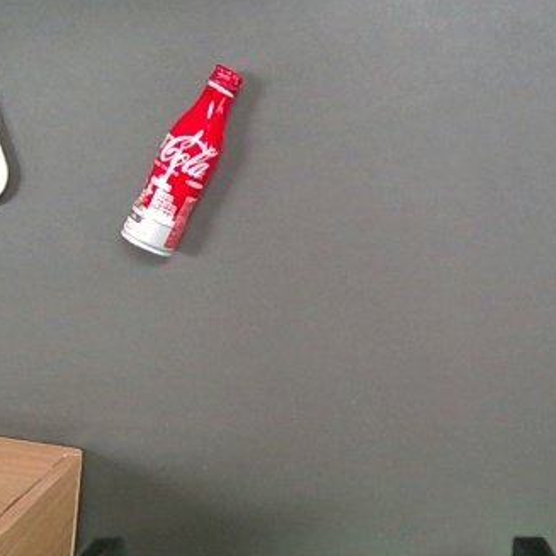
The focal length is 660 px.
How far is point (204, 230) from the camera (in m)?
0.67
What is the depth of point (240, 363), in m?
0.70
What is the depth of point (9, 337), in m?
0.68
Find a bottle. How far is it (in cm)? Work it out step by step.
Pixel: (187, 155)
Endpoints: (143, 247), (231, 70)
Apparent span = √((231 - 143)² + (247 - 70)²) = 198 px
Real span ≈ 18.7 cm
Distance from the camera = focal length × real span / apparent span = 660 × 18.7 / 198 = 62.3 cm
